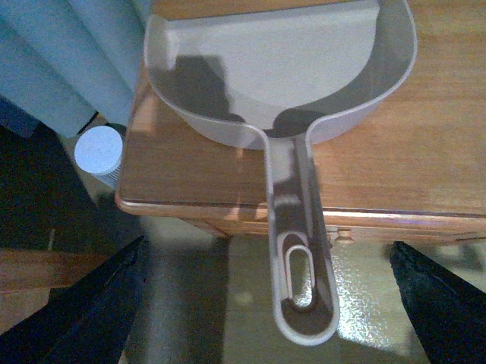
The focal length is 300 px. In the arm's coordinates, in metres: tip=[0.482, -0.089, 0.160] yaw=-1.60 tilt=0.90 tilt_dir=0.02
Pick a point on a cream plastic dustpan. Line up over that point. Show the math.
Cream plastic dustpan: pixel (281, 81)
Going straight down, the gripper lands at: (264, 267)
Error right in the image ≈ 0.020 m
Error up in the image ≈ 0.182 m
Image right, in the arm's axes = (cos(yaw), sin(yaw)) = (cos(-1.60), sin(-1.60)) = (-0.029, -1.000)
Image up, in the arm's axes = (-sin(yaw), cos(yaw)) = (1.000, -0.029)
Move = error right × image right + error up × image up = 0.020 × (-0.029, -1.000) + 0.182 × (1.000, -0.029) = (0.181, -0.025) m
Goal = tip + move = (0.482, -0.089) + (0.181, -0.025) = (0.663, -0.114) m
Length of the move = √(0.181² + (-0.025)²) = 0.183 m
Already lined up (within 0.02 m)? 0.183 ≥ 0.02, so no
